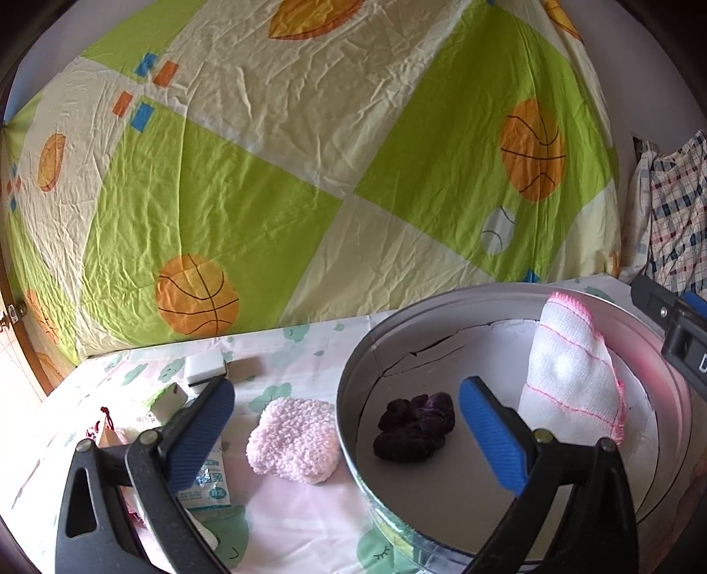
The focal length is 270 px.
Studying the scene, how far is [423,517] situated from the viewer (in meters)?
0.12

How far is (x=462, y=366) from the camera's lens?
244 millimetres

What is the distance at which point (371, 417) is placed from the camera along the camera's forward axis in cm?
20.4

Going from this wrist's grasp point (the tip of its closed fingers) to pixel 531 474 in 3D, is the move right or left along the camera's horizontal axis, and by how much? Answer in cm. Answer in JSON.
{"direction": "right", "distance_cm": 5.1}

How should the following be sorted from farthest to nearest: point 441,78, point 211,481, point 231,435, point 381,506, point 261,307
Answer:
1. point 261,307
2. point 441,78
3. point 231,435
4. point 211,481
5. point 381,506

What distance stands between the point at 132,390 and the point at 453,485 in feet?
1.42

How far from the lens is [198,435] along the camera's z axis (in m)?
0.07

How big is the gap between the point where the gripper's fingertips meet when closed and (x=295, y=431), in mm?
89

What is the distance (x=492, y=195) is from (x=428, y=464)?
34.4cm

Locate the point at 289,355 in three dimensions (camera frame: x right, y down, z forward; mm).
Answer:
(-73, 69, 340)

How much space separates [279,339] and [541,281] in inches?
17.10

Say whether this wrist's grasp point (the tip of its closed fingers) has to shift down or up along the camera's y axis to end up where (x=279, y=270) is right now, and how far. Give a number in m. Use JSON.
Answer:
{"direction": "up", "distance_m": 0.077}

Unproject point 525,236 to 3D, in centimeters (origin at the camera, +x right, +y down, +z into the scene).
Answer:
(27.6, -10.1, 33.9)

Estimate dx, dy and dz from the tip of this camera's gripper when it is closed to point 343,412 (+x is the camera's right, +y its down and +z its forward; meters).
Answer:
(-0.001, 0.034, 0.027)

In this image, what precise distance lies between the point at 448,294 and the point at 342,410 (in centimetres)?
17.1

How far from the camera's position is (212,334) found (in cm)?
40.7

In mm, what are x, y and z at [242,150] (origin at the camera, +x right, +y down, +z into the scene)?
(-125, -183, 274)

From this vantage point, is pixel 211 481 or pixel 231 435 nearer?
pixel 211 481

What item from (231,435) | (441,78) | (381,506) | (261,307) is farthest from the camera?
(261,307)

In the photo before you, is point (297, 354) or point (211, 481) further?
point (297, 354)

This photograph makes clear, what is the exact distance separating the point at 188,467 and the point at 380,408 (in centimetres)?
17.2

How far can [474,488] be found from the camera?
4.98 inches

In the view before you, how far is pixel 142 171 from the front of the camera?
26.9cm

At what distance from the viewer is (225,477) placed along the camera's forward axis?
0.17 meters

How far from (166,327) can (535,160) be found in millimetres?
647

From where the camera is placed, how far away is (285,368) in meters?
0.31

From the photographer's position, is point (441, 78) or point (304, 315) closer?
point (441, 78)
